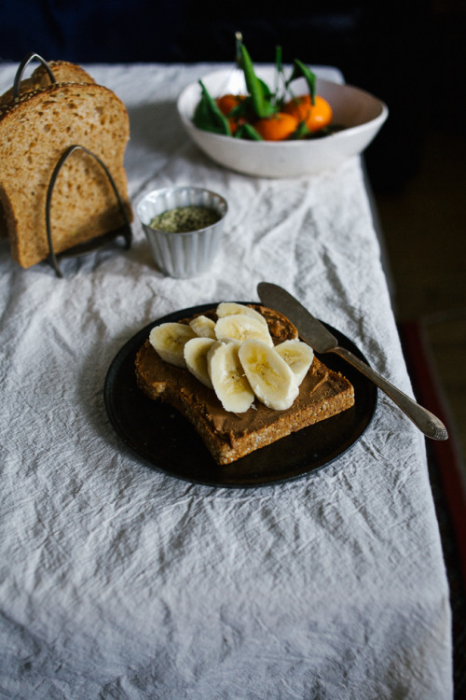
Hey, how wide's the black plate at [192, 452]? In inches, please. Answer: 7.0 in
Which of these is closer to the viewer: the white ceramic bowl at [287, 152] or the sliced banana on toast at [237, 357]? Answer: the sliced banana on toast
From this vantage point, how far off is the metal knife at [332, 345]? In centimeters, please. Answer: 60.5 cm
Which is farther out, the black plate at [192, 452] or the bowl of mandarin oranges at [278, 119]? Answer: the bowl of mandarin oranges
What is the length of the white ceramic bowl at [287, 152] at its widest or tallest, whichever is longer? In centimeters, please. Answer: 21.6 cm
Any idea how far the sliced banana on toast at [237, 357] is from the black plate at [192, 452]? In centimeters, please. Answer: 7.3 cm
